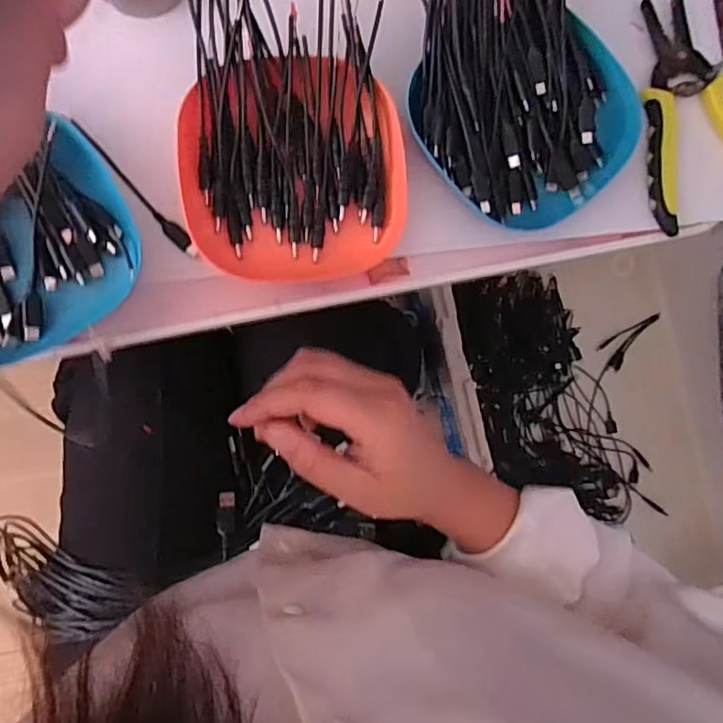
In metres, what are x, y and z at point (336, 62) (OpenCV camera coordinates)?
(-0.016, -0.186, 0.361)

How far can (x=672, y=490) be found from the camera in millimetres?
975

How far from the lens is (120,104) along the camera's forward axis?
0.377 meters

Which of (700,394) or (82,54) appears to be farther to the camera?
(700,394)

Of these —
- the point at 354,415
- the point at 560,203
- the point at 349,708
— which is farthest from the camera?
the point at 560,203

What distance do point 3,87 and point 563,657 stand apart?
0.297 meters

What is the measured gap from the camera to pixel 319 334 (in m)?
0.739

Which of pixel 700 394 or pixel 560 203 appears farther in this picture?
pixel 700 394

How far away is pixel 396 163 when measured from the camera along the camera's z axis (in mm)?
374

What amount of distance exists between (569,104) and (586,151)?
0.033 m

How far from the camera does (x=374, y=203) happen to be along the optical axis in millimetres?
380

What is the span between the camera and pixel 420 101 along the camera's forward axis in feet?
1.226

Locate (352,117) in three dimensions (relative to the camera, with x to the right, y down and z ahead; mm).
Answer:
(-6, -157, 372)

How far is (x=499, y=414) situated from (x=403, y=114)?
547 millimetres

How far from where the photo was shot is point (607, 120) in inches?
15.60

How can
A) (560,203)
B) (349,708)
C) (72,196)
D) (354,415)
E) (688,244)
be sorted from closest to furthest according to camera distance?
1. (349,708)
2. (354,415)
3. (72,196)
4. (560,203)
5. (688,244)

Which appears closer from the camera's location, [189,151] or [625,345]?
[189,151]

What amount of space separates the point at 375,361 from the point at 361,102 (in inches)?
16.94

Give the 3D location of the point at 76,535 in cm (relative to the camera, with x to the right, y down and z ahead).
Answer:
(-22.2, 13.5, 44.5)

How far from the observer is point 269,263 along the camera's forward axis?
0.377 m

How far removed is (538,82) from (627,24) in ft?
0.332

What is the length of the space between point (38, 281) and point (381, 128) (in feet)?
0.778

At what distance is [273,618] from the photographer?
0.273 meters
